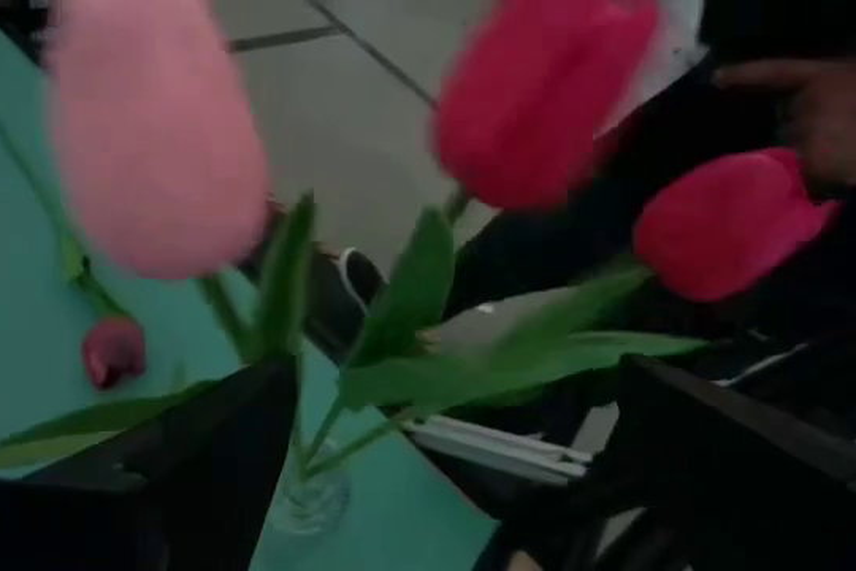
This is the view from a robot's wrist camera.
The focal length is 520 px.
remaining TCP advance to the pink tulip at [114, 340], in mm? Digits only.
200
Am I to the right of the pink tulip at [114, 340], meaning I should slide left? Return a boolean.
True
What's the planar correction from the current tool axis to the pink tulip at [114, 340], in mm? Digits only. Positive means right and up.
-206, -87
